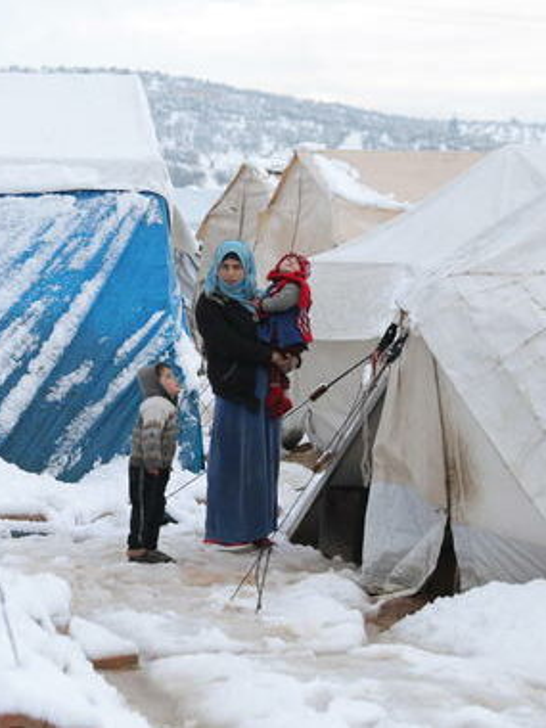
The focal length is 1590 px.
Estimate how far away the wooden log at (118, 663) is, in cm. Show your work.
Endpoints: (91, 664), (139, 661)
Actual span ≈ 20.1 cm
Span in the image = sqrt((139 - 91)^2 + (664 - 661)^2) = 48 px
Depth = focal length * actual span / span in the image = 1590 * 20.1 / 48 = 665.8 cm
